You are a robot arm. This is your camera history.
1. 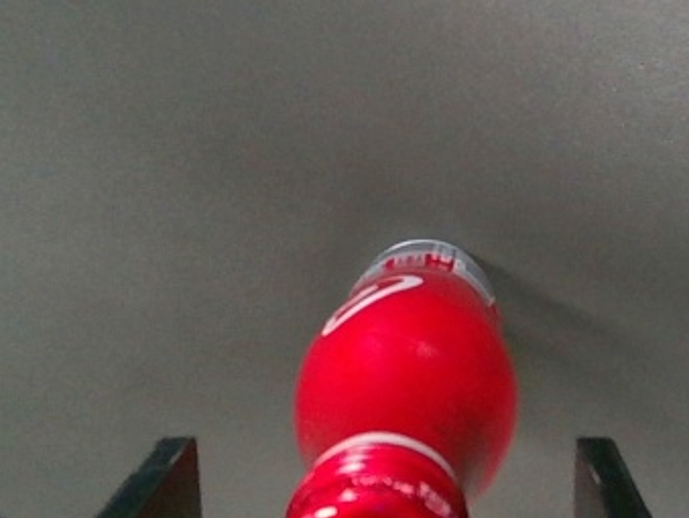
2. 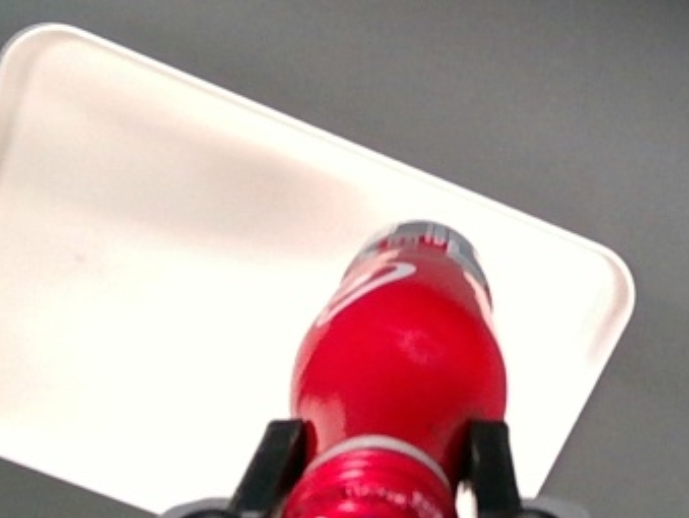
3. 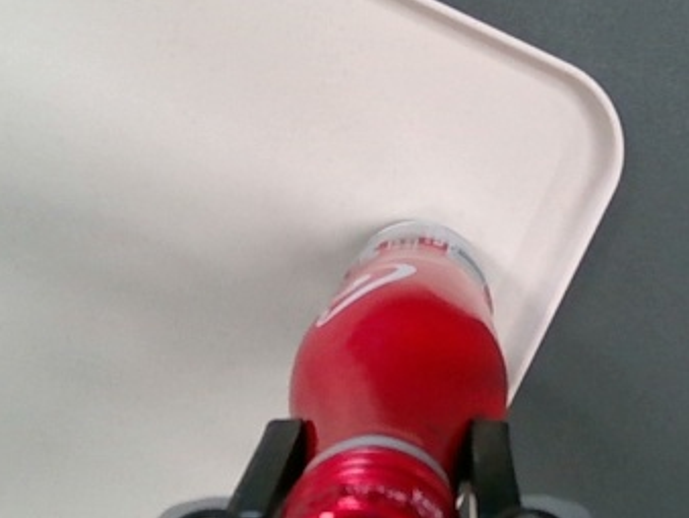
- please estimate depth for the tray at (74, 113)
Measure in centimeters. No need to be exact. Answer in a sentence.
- It's roughly 30 cm from the lens.
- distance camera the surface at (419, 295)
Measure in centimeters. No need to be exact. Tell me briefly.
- 18 cm.
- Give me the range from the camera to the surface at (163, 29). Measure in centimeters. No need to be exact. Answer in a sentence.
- It's roughly 29 cm from the lens.
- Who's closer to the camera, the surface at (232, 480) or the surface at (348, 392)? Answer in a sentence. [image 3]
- The surface at (348, 392) is closest.
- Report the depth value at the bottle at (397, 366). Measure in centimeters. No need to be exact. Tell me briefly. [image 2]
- Around 15 cm.
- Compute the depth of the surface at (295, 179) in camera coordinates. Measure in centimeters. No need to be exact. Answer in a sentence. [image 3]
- The depth is 30 cm.
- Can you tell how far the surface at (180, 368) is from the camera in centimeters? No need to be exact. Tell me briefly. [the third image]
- Approximately 31 cm.
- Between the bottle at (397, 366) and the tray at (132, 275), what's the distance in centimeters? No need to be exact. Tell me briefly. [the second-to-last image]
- Roughly 35 cm in a straight line.
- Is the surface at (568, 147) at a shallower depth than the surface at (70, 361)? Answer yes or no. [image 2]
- yes
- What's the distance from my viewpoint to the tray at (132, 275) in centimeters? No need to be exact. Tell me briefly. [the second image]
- 48 cm.
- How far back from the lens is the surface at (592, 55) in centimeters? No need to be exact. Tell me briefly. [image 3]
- About 28 cm from the camera.
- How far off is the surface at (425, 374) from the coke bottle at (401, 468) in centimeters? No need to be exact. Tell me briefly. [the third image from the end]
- Just about 4 cm.
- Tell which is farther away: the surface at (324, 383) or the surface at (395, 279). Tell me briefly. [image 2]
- Farther: the surface at (395, 279)
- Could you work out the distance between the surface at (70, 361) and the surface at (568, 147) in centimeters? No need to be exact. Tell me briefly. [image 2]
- Approximately 32 cm.
